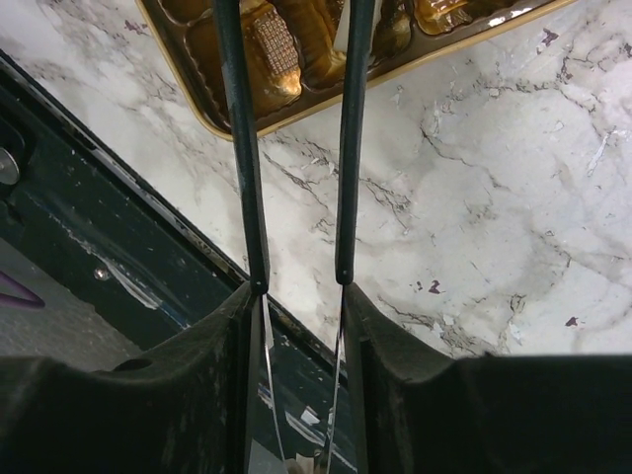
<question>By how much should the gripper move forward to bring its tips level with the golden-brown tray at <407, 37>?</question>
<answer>0.060 meters</answer>
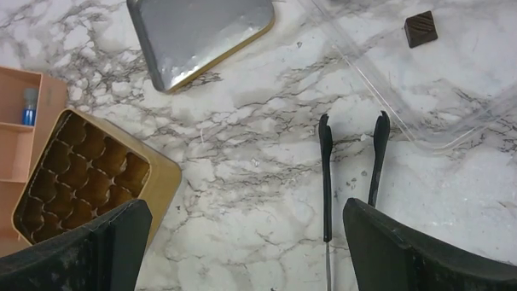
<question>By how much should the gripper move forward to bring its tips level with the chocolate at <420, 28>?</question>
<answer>0.226 meters</answer>
